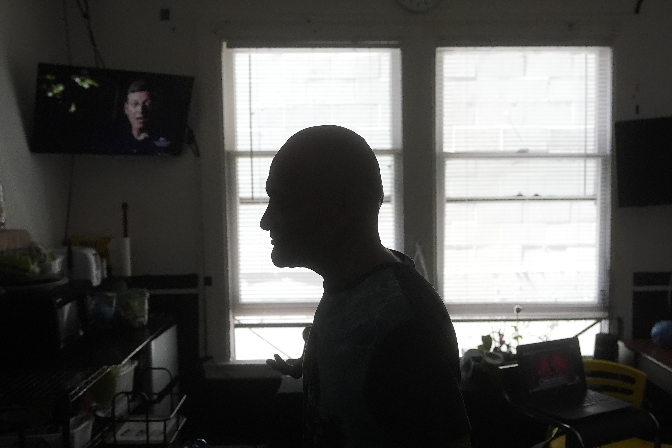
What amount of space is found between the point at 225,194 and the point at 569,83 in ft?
6.69

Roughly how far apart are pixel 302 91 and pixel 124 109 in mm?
958

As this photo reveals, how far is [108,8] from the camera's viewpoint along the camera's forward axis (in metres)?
3.87

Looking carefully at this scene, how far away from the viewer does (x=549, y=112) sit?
12.6 ft

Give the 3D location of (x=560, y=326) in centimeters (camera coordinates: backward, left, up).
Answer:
(-396, -132, -60)

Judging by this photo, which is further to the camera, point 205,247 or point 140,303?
point 205,247

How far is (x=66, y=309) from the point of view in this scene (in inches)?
112

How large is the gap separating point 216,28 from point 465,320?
7.08 feet

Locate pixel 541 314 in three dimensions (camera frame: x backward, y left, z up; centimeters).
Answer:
(-392, -119, -53)

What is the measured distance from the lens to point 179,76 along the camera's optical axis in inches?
146

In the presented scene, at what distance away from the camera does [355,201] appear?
4.32ft

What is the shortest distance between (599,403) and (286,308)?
69.5 inches

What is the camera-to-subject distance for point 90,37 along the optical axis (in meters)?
3.87

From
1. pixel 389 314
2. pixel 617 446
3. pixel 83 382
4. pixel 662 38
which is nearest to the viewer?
pixel 389 314

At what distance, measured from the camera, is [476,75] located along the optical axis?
3.83 meters

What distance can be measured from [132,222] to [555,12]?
2655mm

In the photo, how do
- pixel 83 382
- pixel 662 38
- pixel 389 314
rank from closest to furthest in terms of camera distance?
pixel 389 314 < pixel 83 382 < pixel 662 38

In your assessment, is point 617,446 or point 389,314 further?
point 617,446

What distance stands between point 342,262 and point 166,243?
2783 mm

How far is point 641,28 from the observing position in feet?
12.5

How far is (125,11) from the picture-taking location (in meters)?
3.86

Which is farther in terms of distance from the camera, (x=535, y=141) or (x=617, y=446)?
(x=535, y=141)

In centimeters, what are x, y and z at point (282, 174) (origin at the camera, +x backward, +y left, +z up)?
(-134, 10, 10)
